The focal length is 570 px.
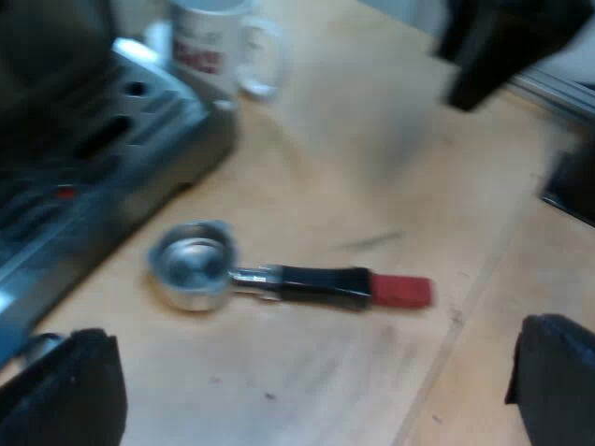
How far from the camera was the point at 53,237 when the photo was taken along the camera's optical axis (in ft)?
1.214

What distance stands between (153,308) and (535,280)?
309mm

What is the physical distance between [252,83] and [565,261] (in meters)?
0.331

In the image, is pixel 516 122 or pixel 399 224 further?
pixel 516 122

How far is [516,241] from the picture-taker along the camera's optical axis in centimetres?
49.7

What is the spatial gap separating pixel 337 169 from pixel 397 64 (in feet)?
0.605

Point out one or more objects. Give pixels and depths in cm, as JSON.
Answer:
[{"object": "wooden table", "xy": [372, 167], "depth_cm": 52.9}, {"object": "white mug", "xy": [218, 46], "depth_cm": 50.5}, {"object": "metal holder", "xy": [192, 266], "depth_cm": 41.7}]

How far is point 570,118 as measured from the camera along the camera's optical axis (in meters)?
0.615

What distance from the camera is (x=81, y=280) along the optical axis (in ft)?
1.357

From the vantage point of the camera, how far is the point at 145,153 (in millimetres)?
425

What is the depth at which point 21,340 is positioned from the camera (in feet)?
1.200

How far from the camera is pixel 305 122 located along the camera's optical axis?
21.86 inches

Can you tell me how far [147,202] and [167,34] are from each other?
0.606 ft

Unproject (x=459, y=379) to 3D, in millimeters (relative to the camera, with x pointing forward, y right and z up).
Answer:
(408, 117, -113)

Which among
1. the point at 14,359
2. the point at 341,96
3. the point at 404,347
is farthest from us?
the point at 341,96

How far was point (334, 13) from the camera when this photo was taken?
681mm

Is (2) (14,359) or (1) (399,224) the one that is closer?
(2) (14,359)

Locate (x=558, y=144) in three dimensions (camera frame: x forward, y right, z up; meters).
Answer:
(0.587, 0.269, 0.081)
